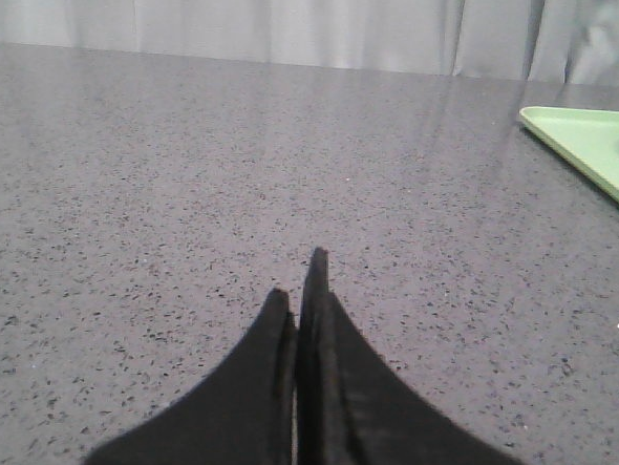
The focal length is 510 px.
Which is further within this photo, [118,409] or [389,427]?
[118,409]

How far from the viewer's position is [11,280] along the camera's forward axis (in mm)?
244

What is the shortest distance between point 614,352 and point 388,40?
57.4cm

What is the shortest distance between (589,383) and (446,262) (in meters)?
0.093

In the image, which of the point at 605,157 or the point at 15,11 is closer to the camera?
the point at 605,157

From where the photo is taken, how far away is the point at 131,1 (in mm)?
671

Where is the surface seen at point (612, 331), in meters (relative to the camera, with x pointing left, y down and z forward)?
(-0.140, 0.045, 0.243)

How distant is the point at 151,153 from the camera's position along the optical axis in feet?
1.286

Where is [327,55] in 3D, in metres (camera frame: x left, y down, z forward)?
(-0.026, -0.249, 0.715)

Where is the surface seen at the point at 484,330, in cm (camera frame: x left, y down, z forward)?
(-7.9, 4.4, 23.7)

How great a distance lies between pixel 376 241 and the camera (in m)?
0.299

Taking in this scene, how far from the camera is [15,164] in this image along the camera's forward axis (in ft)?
1.172

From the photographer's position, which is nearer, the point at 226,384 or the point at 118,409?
the point at 226,384

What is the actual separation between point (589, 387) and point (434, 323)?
0.064 m

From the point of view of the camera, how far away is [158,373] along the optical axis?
200 mm

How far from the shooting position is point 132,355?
20.8 cm

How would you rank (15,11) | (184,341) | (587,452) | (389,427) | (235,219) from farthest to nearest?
(15,11)
(235,219)
(184,341)
(587,452)
(389,427)

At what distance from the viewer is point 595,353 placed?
0.229 meters

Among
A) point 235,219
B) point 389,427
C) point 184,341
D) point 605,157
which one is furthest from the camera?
point 605,157

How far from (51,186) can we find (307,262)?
181 millimetres

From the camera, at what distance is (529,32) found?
0.703 meters

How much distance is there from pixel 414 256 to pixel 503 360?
82mm

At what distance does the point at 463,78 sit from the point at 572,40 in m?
0.159
